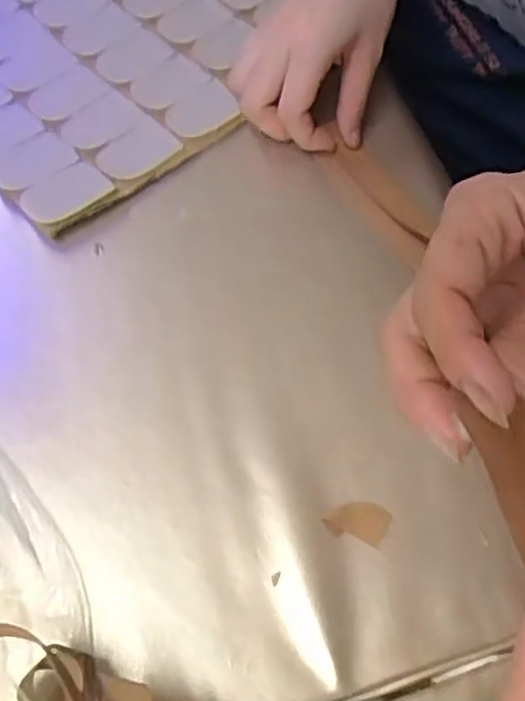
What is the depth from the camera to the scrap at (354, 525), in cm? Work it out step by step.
Opposite edges: (325, 516), (387, 534)
True span across the view ≈ 3.1 cm
Span in pixels = sqrt((387 - 325)^2 + (534 - 516)^2) = 65 px
Focal length ≈ 740 px
Distance = focal length * true span / span in pixels = 740 * 3.1 / 65 = 35.3 cm
